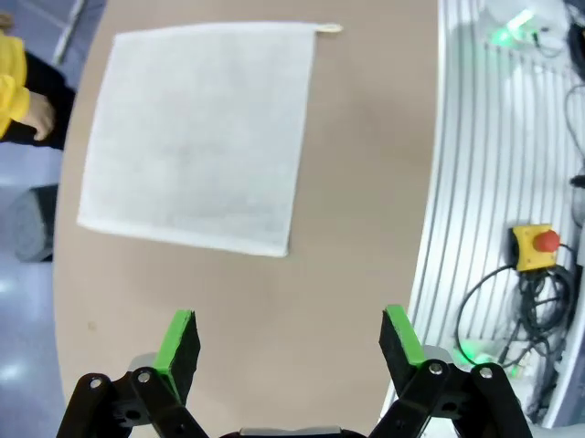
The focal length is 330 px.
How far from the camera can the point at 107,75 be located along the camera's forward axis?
468 mm

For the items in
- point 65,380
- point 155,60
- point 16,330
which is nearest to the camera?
point 155,60

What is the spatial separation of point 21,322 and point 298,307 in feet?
6.792

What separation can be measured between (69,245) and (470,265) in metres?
0.713

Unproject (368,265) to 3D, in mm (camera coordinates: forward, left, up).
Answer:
(429, -102, -54)

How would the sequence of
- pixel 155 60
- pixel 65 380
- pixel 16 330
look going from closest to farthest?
1. pixel 155 60
2. pixel 65 380
3. pixel 16 330

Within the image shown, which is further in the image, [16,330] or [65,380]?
[16,330]

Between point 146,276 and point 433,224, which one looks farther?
point 433,224

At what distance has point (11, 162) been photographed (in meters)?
1.453

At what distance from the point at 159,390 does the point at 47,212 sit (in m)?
1.343

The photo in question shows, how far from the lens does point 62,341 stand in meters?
0.495

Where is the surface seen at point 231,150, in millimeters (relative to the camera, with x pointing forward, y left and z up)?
(445, 82, 102)

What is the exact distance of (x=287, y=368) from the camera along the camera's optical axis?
0.446 m

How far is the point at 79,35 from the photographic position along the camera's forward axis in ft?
4.677

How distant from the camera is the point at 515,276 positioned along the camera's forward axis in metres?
0.528

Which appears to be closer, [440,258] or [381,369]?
[381,369]

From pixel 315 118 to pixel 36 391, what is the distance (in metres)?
2.475

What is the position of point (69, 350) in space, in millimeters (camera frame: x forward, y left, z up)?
(493, 417, -239)

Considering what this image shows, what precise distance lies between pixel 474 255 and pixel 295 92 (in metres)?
0.419

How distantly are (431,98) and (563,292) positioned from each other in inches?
19.21

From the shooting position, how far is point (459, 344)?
533mm

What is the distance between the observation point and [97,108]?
47.1cm

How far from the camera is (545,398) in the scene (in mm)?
494
